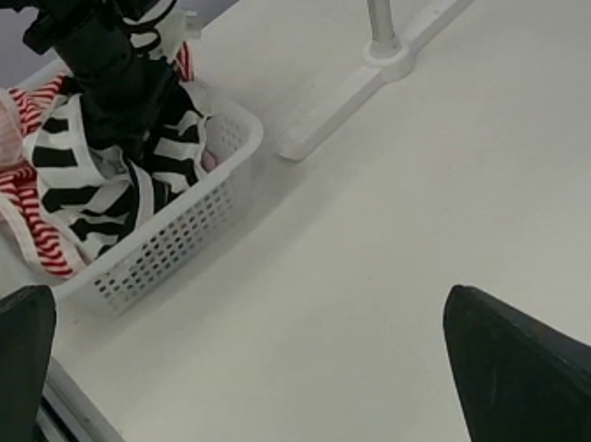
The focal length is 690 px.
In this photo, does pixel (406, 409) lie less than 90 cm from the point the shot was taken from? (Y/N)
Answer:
Y
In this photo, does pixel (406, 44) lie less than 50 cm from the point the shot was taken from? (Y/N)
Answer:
N
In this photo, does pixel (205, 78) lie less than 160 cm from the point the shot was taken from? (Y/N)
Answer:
Y
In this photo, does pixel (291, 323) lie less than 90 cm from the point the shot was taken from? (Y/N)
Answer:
Y
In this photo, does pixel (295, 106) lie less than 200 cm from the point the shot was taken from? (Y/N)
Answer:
Y
